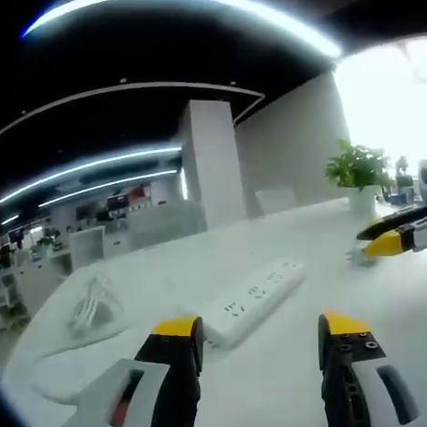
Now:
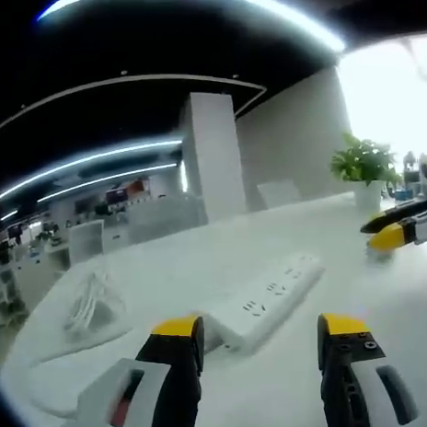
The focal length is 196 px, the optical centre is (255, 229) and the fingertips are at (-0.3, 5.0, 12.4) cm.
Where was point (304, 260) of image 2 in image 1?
[287, 267]
